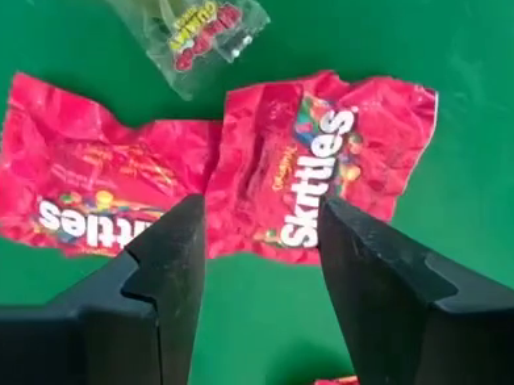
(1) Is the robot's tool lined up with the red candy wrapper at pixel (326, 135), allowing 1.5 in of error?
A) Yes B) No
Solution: A
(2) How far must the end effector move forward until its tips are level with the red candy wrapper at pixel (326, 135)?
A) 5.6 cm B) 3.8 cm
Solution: B
